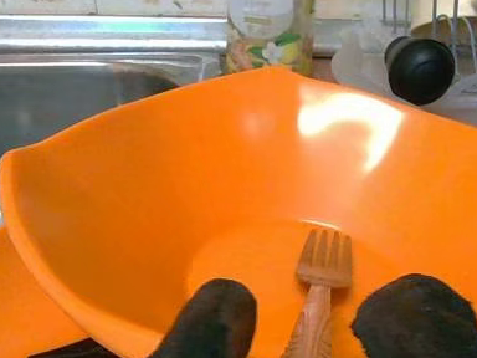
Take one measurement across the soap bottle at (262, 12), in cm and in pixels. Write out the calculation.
Actual size ≈ 7.6 cm
Edges: (228, 12), (313, 14)
Size in the image = √((313 − 228)² + (14 − 12)²) = 85 px
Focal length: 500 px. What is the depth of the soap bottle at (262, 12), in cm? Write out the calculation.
Depth = focal length × actual size ÷ size in the image = 500 × 7.6 ÷ 85 = 44.7 cm
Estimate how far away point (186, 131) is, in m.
0.23
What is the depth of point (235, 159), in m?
0.24
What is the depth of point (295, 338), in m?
0.14
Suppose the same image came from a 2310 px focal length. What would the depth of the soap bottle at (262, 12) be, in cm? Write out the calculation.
Depth = focal length × actual size ÷ size in the image = 2310 × 7.6 ÷ 85 = 206.5 cm
